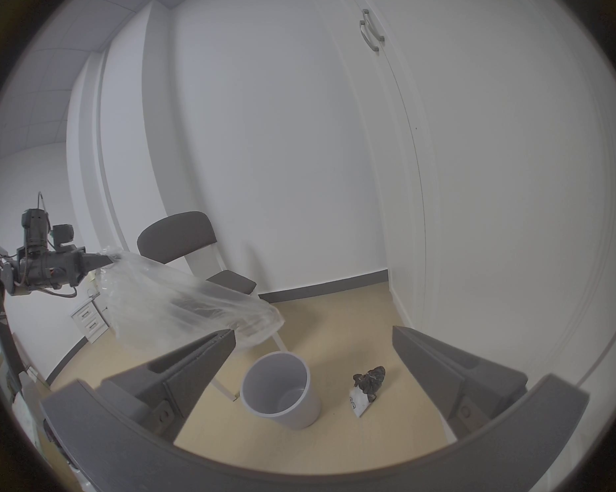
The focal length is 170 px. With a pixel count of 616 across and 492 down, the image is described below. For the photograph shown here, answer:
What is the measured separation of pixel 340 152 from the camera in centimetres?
83.9

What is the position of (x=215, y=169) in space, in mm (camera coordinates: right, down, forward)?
(-573, -474, 930)

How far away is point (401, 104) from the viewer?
0.27 meters

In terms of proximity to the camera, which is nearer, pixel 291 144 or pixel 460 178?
pixel 460 178

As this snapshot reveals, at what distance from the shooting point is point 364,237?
0.99m

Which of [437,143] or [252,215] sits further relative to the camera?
[252,215]

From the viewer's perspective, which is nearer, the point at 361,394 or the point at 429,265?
the point at 429,265

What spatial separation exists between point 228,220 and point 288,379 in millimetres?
941

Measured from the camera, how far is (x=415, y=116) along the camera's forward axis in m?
0.25

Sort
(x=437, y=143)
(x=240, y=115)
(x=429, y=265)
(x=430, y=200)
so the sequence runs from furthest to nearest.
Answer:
(x=240, y=115) > (x=429, y=265) > (x=430, y=200) > (x=437, y=143)

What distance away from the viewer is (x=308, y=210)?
0.97 meters

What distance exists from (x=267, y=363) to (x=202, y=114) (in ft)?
4.49

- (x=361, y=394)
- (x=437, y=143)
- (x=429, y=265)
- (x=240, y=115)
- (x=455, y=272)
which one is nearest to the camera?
(x=437, y=143)

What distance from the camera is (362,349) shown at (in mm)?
685

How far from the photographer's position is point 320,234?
1.02 metres

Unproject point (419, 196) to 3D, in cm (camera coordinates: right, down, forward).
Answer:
(25.9, -11.4, 34.5)

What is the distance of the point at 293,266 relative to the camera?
111.2 centimetres

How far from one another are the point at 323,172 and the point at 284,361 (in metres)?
0.90

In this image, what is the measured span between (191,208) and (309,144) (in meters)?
0.82

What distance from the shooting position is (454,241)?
0.823 ft

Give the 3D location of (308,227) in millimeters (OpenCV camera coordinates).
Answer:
(3, -109, 1008)

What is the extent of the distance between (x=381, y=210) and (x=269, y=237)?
0.67 m

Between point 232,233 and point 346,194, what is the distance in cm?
75.4
